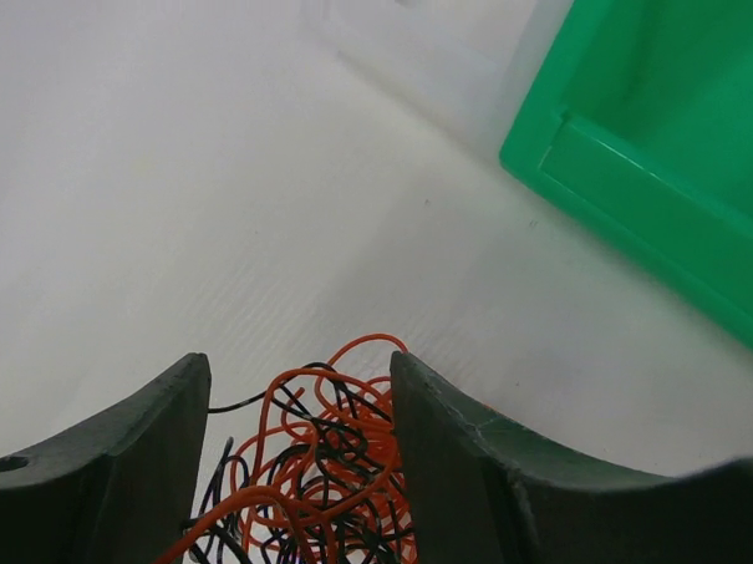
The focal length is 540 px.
The side-to-side move that centers the gripper on the bright green tray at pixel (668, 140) is 137 mm to the right.
The approach-axis offset between the TCP and the bright green tray is 90 mm.
